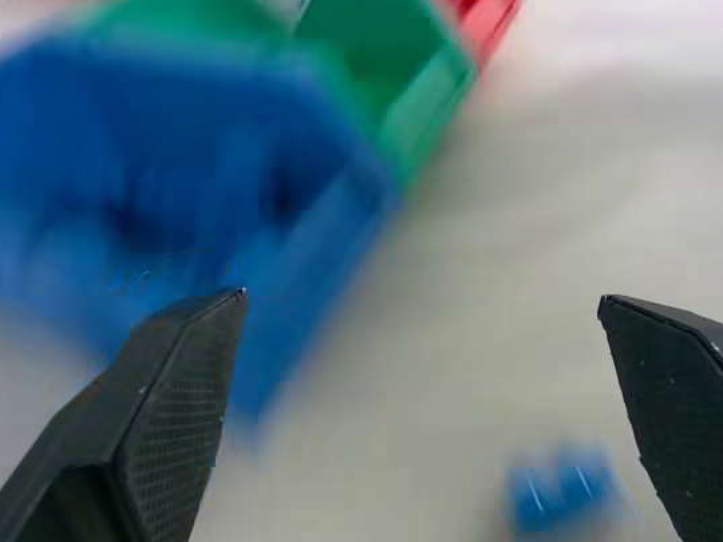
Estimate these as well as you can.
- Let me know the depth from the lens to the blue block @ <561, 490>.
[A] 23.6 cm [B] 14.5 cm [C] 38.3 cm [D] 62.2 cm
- B
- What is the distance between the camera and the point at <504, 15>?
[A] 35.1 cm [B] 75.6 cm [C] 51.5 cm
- A
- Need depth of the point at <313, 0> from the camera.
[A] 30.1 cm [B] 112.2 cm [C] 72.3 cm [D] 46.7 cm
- A
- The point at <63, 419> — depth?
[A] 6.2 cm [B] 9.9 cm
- A
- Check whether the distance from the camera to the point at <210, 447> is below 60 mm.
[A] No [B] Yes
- A
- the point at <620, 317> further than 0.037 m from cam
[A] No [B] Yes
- B
